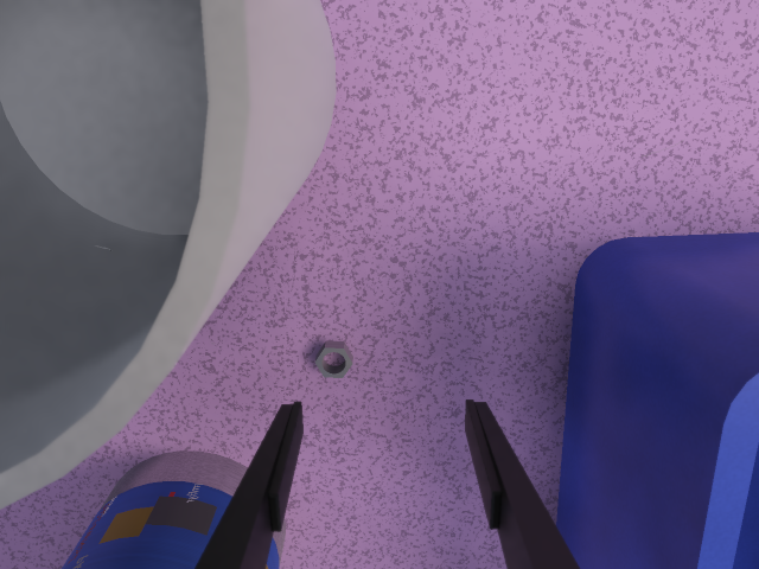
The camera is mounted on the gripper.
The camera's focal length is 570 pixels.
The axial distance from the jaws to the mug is 6 cm.
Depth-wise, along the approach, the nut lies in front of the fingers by 6 cm.
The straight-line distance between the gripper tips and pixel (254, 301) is 7 cm.
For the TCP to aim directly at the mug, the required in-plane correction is 7 cm left and 3 cm up.
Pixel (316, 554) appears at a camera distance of 20 cm.
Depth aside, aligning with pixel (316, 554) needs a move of 2 cm left and 9 cm down.
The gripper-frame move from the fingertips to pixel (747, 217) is 10 cm right, 2 cm up and 6 cm forward.
